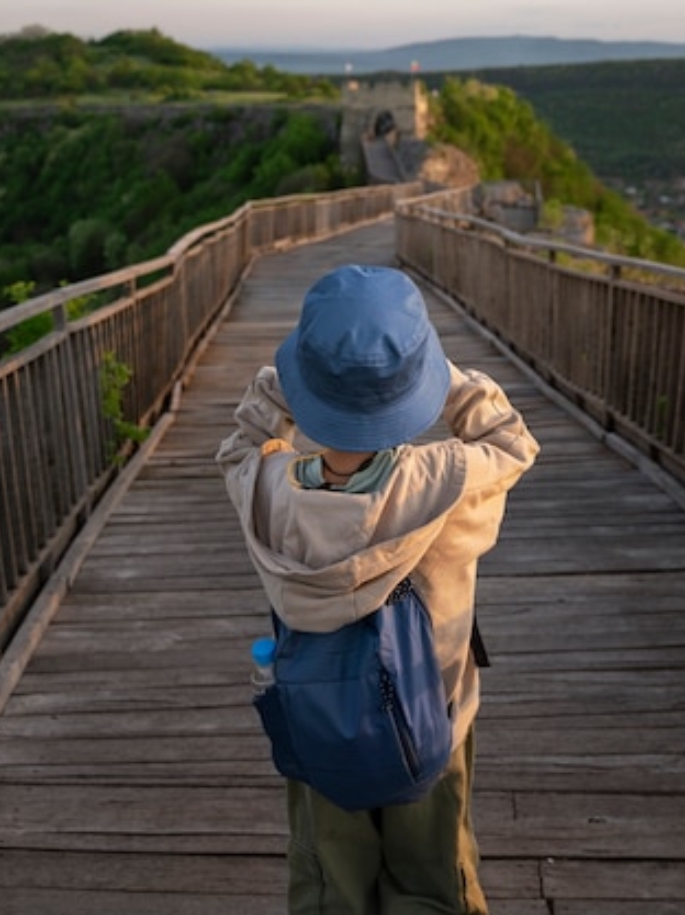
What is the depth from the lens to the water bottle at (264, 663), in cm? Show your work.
Edge pixels: (263, 636), (261, 690)
Physical size parallel to the image plane ≈ 9.5 cm
Apparent size = √((263 - 261)² + (690 - 636)²) = 54 px
Focal length ≈ 1150 px
Distance from the camera = focal length × physical size / apparent size = 1150 × 9.5 / 54 = 202.3 cm
